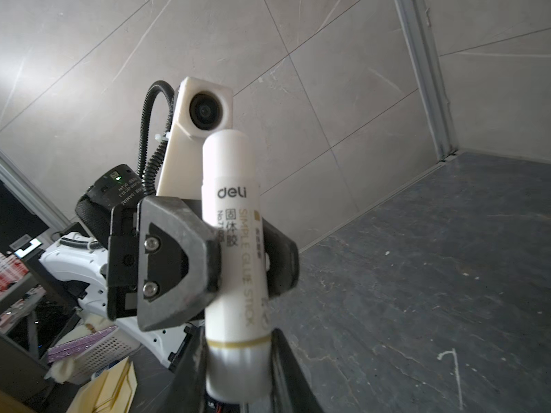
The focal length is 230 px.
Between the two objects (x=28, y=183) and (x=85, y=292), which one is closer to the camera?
(x=85, y=292)

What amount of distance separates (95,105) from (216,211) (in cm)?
64.3

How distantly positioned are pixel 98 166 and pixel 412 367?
75.7 cm

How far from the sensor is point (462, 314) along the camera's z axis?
391mm

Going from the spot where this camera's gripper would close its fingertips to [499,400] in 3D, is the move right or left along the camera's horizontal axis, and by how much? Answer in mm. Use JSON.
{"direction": "right", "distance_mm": 268}

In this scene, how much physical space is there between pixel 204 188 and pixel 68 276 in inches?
14.85

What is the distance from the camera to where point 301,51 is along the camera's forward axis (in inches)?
23.19

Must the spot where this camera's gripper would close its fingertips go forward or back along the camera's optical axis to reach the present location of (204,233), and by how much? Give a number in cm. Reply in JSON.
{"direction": "back", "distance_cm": 1.9}

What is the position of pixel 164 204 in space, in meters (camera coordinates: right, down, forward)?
(-0.054, -0.001, 0.105)

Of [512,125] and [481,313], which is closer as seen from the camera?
[481,313]

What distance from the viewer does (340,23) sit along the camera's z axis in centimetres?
59.0

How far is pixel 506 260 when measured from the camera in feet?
1.40

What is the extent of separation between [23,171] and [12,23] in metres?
0.31

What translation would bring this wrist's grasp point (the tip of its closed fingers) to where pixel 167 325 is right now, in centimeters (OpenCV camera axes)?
(-3.1, -0.2, 0.2)

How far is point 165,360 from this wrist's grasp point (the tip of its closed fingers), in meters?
0.39

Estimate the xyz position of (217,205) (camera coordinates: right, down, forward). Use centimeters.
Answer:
(-2.2, 0.0, 8.5)

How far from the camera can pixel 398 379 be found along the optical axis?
0.36 meters

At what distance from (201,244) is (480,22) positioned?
2.328 feet

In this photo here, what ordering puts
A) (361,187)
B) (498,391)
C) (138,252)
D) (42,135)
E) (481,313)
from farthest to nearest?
(361,187)
(42,135)
(481,313)
(498,391)
(138,252)

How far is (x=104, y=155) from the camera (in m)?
0.55

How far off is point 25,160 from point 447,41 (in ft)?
3.46

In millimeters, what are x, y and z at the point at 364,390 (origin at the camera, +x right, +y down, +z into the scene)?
(129, 255, 366)

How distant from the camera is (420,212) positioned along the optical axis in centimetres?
58.9

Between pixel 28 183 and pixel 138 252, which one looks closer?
pixel 138 252

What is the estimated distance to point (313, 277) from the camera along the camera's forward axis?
0.58 meters

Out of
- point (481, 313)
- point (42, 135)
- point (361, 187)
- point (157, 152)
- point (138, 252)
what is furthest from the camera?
point (361, 187)

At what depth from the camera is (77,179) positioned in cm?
54.8
